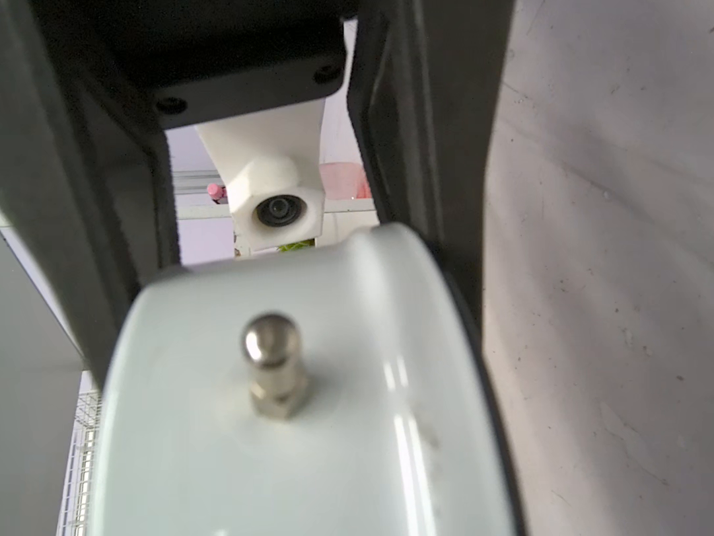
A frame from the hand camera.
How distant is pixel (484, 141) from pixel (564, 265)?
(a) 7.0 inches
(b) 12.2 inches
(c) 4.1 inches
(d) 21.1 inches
(a)
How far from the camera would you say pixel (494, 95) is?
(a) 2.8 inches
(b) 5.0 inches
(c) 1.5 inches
(a)
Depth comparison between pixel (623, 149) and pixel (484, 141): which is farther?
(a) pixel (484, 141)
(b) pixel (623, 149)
(b)
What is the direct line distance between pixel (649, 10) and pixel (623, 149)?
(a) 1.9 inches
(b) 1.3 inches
(a)
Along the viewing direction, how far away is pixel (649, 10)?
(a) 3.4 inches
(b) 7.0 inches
(b)
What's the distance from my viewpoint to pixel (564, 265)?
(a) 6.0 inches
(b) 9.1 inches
(b)
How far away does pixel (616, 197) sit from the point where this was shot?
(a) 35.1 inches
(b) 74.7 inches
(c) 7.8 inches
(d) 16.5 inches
(c)
